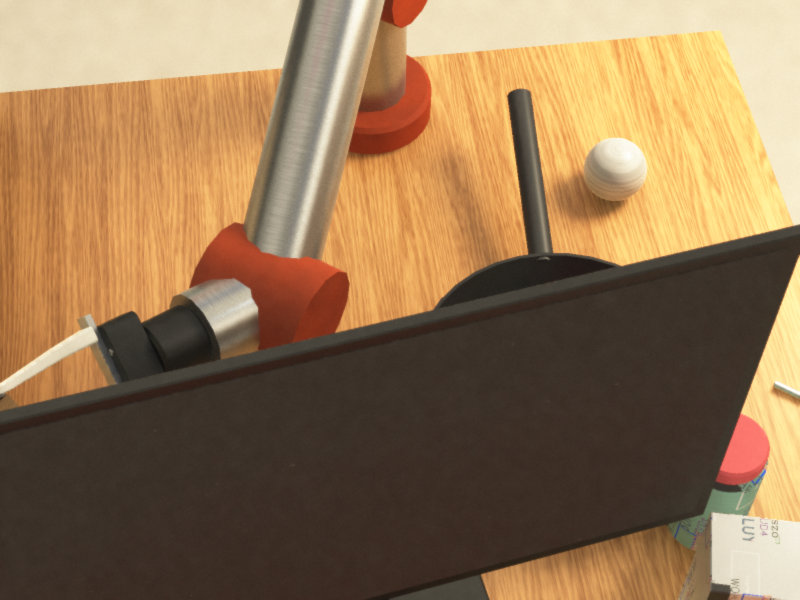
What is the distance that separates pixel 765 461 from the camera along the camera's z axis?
42.45 inches

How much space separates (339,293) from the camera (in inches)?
46.41

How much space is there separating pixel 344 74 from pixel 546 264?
0.806 feet

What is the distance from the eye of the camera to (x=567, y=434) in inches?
36.10

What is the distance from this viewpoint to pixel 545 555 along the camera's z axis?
1049 millimetres

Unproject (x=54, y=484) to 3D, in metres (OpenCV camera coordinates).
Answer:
(-0.181, 0.097, 0.794)

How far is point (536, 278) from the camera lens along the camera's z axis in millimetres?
1287

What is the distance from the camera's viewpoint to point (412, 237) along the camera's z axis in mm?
1347

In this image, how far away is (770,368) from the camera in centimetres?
127.0

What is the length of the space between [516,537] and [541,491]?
0.058 m

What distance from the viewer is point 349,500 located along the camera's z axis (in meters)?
0.902

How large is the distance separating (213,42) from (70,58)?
0.774 ft

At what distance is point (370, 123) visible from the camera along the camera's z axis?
1.380 meters

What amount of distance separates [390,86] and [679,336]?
57.6 cm

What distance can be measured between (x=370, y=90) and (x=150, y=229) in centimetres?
23.4

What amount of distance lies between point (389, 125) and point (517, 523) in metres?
0.499

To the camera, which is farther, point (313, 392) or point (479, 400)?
point (479, 400)

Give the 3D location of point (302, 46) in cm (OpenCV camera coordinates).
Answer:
(-7.6, -19.8, 118.2)

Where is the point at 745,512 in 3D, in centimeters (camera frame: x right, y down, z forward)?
(25.7, 15.8, 112.3)

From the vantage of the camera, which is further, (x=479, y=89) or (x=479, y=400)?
(x=479, y=89)

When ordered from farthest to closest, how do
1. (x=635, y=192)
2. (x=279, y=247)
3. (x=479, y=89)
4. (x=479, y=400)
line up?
(x=479, y=89) → (x=635, y=192) → (x=279, y=247) → (x=479, y=400)

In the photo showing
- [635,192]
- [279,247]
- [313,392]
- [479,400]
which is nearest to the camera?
[313,392]

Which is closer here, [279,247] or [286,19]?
[279,247]
